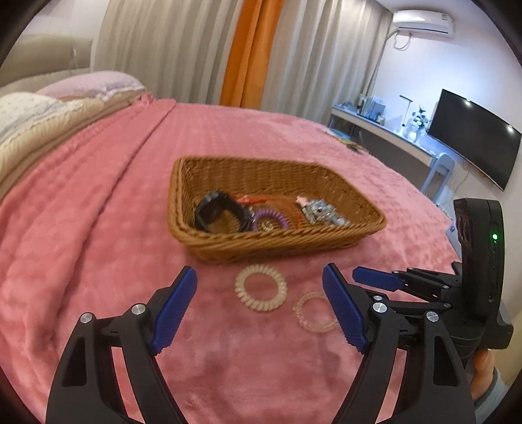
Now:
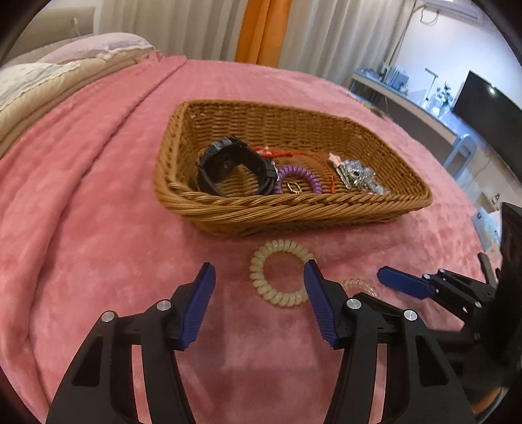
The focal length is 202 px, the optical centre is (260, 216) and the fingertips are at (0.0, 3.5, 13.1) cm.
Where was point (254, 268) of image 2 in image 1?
[237, 284]
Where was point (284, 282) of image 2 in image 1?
[261, 293]
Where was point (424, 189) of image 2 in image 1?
[380, 216]
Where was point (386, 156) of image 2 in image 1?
[347, 192]
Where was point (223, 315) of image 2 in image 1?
[217, 318]
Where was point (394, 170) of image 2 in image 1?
[354, 204]
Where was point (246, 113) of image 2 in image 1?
[230, 166]
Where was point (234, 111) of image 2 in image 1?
[219, 165]
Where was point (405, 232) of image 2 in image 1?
[366, 254]
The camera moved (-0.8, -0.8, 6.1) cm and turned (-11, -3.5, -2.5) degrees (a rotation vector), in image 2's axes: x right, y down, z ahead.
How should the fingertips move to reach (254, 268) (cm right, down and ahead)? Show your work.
In image 1: (237, 284)
Lens distortion: too large to triangulate
Depth by eye ≈ 14.2 cm
Right of the camera = (x − centre x) × depth ÷ focal length = (254 − 260) × 14.2 ÷ 202 = -0.4 cm
Down from the camera = (y − centre y) × depth ÷ focal length = (268 − 216) × 14.2 ÷ 202 = 3.7 cm
Offset = (right, down, depth) − fingertips = (-0.4, 3.7, 14.2) − (0.0, 3.5, 13.1) = (-0.4, 0.2, 1.1) cm
If I closed now, would that point be between the fingertips? maybe
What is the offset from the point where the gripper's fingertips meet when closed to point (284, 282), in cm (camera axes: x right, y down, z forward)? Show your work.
In image 1: (261, 293)
Lens distortion: too large to triangulate
Depth by eye ≈ 14.3 cm
Right of the camera ≈ 1.8 cm
Down from the camera ≈ 4.9 cm
Offset = (right, down, depth) − fingertips = (1.8, 4.9, 14.3) − (0.0, 3.5, 13.1) = (1.8, 1.4, 1.2) cm
If I closed now, would that point be between the fingertips? maybe
